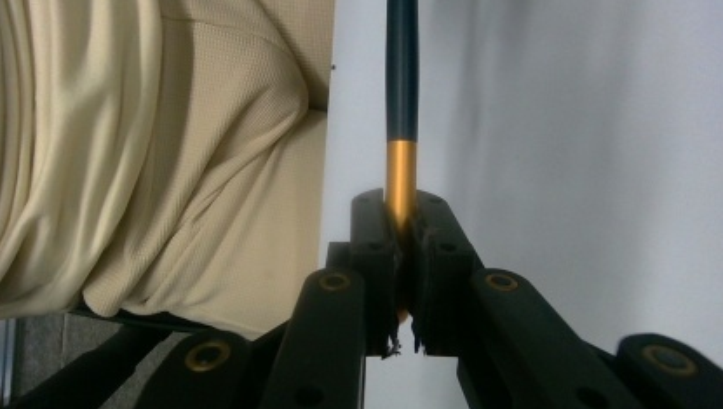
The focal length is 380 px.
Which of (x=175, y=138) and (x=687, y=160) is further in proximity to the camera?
(x=175, y=138)

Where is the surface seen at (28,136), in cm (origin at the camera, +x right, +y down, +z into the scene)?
(-17.6, -3.6, 19.7)

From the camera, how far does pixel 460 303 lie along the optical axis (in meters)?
0.078

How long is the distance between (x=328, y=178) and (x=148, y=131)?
0.401 ft

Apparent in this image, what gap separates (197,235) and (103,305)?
76 millimetres

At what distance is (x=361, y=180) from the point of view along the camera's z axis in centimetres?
20.5

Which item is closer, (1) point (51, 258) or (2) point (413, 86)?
(2) point (413, 86)

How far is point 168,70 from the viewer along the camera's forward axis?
0.245 meters

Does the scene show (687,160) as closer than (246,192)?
Yes

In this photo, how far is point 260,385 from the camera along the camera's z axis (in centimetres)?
6.0

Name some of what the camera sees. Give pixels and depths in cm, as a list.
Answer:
- pen [403, 75]: 8.7 cm
- table [581, 127]: 19.2 cm

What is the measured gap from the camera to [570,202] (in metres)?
0.195

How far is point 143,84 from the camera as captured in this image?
8.86 inches

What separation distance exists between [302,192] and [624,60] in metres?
0.205

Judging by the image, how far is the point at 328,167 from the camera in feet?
0.675

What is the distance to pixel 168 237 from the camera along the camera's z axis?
10.35 inches

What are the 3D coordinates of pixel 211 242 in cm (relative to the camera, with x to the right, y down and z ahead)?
(-10.6, 2.7, 26.5)

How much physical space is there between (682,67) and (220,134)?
0.263 metres
